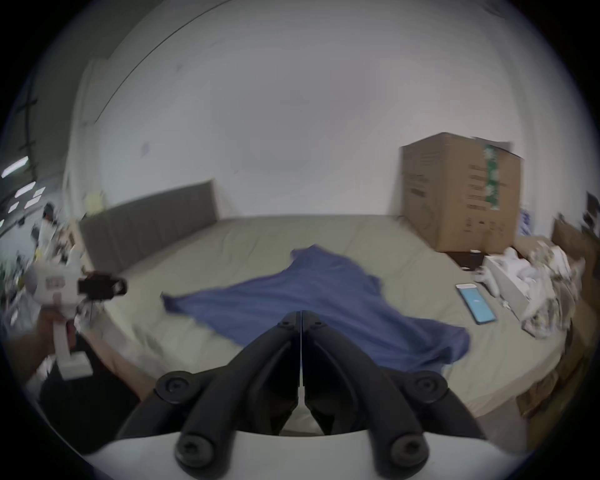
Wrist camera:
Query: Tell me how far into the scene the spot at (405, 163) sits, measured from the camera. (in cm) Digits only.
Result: 97.4
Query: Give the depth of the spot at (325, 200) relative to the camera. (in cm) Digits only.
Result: 127.9
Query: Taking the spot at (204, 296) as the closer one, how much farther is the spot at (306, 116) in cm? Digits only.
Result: 60.9
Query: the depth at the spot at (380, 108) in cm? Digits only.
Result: 92.6
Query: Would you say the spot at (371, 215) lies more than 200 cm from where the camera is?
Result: No
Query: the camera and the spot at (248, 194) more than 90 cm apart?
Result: Yes
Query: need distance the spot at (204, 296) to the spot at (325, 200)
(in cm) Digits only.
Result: 105.1
